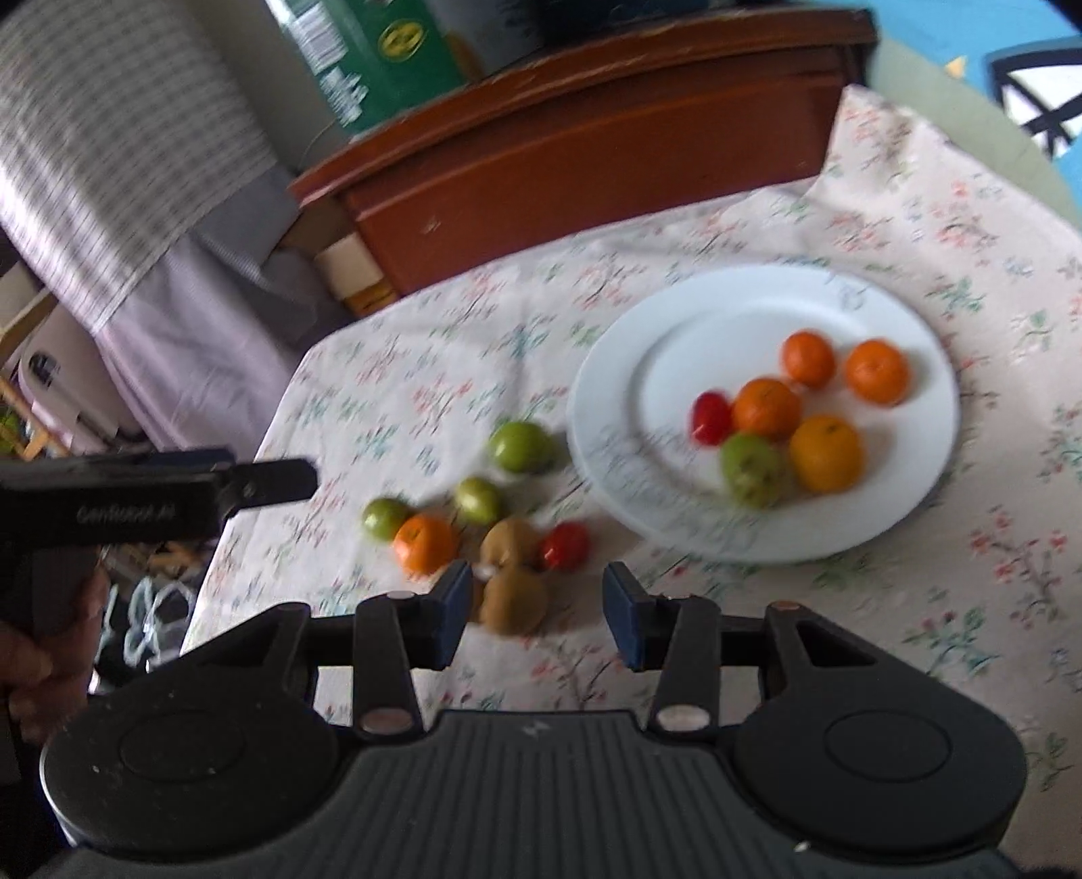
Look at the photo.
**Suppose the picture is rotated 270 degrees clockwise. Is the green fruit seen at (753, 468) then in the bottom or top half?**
top

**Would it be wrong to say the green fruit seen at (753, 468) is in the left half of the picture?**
yes

